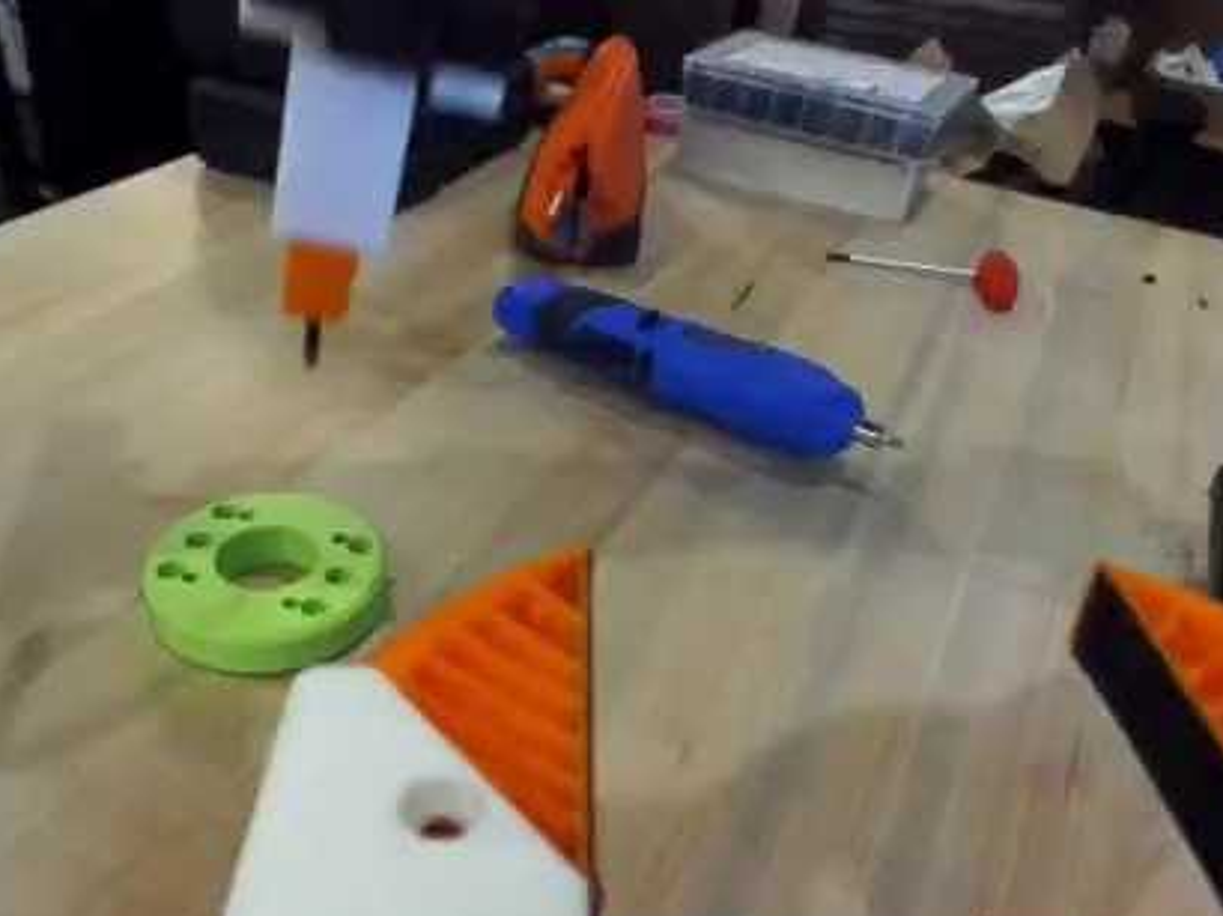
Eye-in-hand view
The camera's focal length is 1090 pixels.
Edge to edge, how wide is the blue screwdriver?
4.1 cm
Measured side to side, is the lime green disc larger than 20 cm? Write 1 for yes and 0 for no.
0
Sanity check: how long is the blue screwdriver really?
22.2 cm
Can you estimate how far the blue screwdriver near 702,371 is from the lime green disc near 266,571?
22.9 cm
